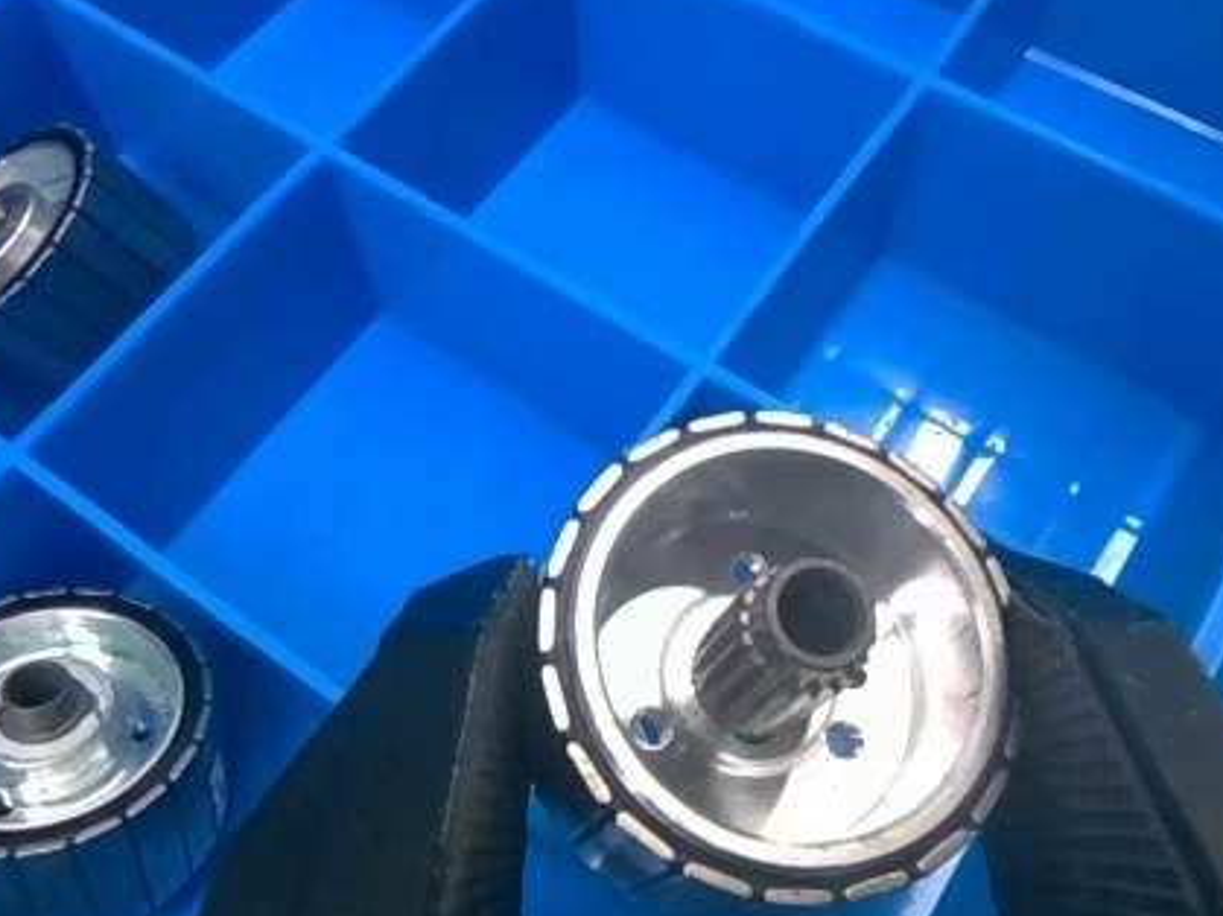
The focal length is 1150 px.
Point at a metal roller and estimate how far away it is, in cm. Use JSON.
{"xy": [772, 640], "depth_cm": 8.3}
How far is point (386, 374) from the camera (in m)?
0.162
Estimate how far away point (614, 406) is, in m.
0.144
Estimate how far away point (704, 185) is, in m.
0.175
